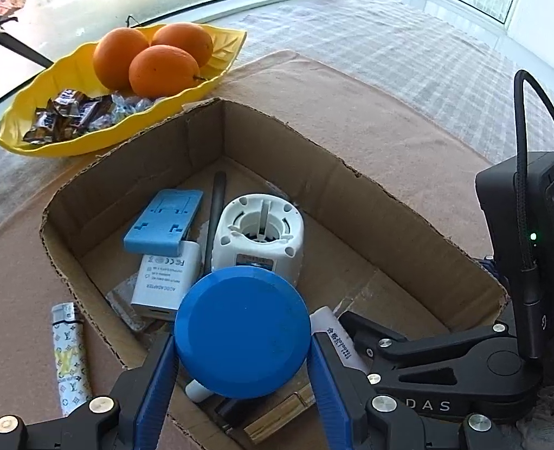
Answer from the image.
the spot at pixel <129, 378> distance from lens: 0.08 m.
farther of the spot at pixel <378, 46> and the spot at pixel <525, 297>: The spot at pixel <378, 46>.
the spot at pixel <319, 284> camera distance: 0.22 m.
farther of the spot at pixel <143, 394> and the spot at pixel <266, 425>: The spot at pixel <266, 425>.
